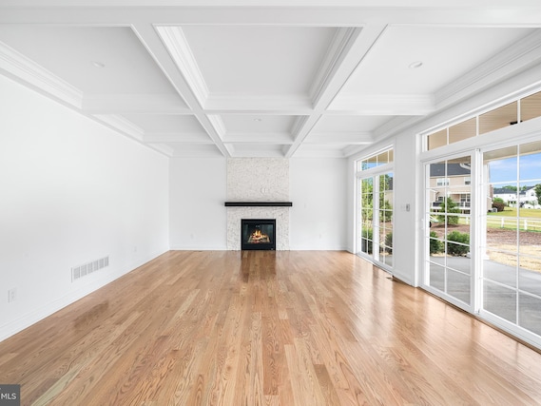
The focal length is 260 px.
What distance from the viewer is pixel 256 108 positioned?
3.24 metres

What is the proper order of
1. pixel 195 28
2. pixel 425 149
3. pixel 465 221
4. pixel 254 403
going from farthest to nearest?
pixel 425 149 > pixel 465 221 > pixel 195 28 > pixel 254 403

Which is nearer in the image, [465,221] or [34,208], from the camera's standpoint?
[34,208]

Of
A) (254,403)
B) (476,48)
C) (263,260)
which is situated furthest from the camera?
(263,260)

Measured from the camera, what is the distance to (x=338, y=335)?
98.6 inches

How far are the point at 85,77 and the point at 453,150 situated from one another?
4.39 meters

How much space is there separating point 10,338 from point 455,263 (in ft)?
16.2

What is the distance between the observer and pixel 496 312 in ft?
9.62

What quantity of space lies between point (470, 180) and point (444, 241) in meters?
0.88

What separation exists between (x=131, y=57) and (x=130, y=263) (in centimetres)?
371

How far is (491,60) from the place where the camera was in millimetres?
2492

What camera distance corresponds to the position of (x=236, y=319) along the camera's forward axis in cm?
279

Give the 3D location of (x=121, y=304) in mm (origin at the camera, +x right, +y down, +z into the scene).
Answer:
(-1878, 1275, 3130)

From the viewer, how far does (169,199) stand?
6696 millimetres

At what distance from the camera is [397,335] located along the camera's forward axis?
8.33ft

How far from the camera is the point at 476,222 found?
9.91 ft

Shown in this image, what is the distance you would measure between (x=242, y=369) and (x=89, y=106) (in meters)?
3.47

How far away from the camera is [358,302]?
334 cm

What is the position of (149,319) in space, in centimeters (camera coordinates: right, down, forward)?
(-133, 127, 275)

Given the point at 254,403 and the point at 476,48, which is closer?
the point at 254,403

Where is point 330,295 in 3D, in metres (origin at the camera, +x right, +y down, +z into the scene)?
(0.82, 1.27, 3.59)

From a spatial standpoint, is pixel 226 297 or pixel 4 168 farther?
pixel 226 297

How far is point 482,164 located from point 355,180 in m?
3.46
